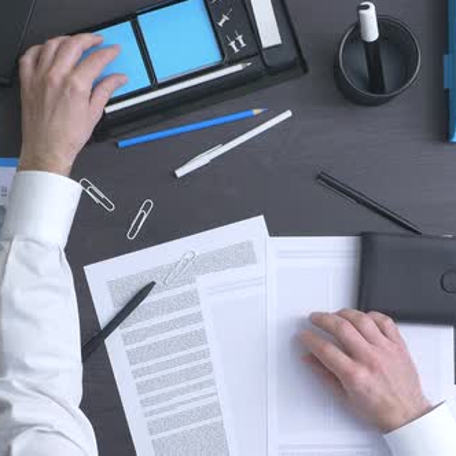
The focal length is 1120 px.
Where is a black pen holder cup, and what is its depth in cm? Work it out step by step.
Location: (392, 62)
Edges: (338, 87), (416, 40)
Span in pixels = sqrt((416 - 338)**2 + (87 - 40)**2) = 91 px
Physical span ~ 9.9 cm
Depth = focal length * physical span / span in pixels = 1120 * 9.9 / 91 = 121.8 cm
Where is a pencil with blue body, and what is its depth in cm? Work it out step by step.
Location: (188, 128)
Edges: (118, 144), (265, 110)
Span in pixels = sqrt((265 - 118)**2 + (144 - 110)**2) = 151 px
Physical span ~ 16.5 cm
Depth = focal length * physical span / span in pixels = 1120 * 16.5 / 151 = 122.4 cm
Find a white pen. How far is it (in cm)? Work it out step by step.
Location: (176, 87)
Edges: (103, 110), (252, 63)
Span in pixels = sqrt((252 - 103)**2 + (110 - 63)**2) = 156 px
Physical span ~ 16.7 cm
Depth = focal length * physical span / span in pixels = 1120 * 16.7 / 156 = 119.9 cm
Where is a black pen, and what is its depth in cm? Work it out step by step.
Location: (366, 202)
Edges: (317, 175), (423, 232)
Span in pixels = sqrt((423 - 317)**2 + (232 - 175)**2) = 120 px
Physical span ~ 13.2 cm
Depth = focal length * physical span / span in pixels = 1120 * 13.2 / 120 = 123.2 cm
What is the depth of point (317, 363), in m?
1.221
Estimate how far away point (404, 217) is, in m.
1.238
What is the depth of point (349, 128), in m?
1.242
